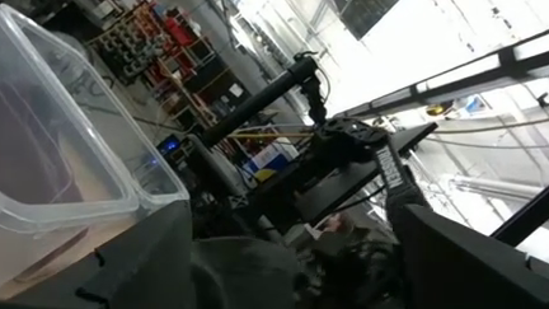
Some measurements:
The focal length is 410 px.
Which is closest to the camera between the spot at [43, 112] and the spot at [215, 215]? Answer: the spot at [43, 112]
Work out how far the spot at [525, 3] is from the camera's viewpoint. Answer: 2.902m
Could you tell me how far apart the spot at [43, 112] and the spot at [46, 90] really are? Answer: 0.021m
